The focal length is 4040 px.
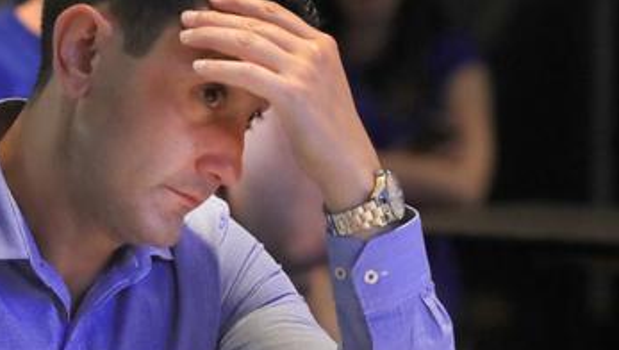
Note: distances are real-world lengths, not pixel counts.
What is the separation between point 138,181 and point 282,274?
630 millimetres

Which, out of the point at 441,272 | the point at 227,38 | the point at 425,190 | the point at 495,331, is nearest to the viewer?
the point at 227,38

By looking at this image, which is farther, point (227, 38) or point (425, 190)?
point (425, 190)

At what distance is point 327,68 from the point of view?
3557 mm

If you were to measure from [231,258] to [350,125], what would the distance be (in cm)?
45

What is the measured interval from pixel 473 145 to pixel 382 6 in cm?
56

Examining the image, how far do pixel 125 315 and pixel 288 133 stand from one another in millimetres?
295

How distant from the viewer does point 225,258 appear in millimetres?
4010

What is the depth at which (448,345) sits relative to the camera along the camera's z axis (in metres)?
3.68

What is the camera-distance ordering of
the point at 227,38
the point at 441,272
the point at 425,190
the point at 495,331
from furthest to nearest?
the point at 495,331
the point at 425,190
the point at 441,272
the point at 227,38

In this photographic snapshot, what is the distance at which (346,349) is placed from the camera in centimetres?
368

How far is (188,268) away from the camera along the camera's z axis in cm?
390

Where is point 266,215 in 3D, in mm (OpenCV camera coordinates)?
(-61, 57, 5766)

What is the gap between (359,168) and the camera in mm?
3604

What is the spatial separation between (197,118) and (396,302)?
0.27 meters

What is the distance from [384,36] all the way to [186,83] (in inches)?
261

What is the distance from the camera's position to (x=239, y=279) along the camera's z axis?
4.03m

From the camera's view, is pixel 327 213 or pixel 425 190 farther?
pixel 425 190

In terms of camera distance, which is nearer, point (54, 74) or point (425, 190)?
point (54, 74)

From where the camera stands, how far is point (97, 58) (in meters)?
3.56

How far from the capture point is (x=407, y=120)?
33.2 feet

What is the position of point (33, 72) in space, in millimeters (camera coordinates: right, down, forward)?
(-404, -150, 5895)

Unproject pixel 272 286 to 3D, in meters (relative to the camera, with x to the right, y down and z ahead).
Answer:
(-0.04, 0.11, 4.07)
